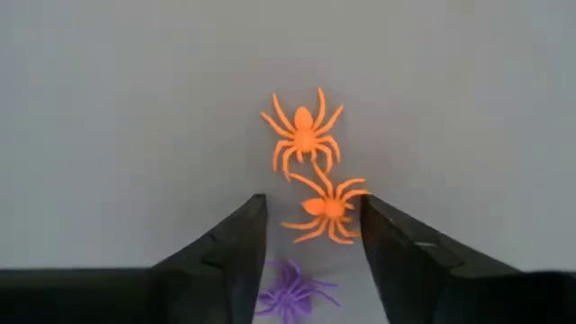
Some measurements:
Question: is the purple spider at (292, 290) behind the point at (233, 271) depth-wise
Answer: yes

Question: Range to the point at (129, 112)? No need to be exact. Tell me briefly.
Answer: The z-distance from the camera to the point at (129, 112) is 10 cm.

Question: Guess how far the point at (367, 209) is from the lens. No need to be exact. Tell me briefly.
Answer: The camera sees the point at (367, 209) at a depth of 10 cm.

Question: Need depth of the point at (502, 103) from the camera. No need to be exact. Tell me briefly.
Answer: The point at (502, 103) sits 10 cm from the camera.

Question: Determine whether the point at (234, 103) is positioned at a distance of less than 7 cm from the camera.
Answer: no

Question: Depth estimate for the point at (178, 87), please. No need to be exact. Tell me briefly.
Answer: The depth of the point at (178, 87) is 10 cm.

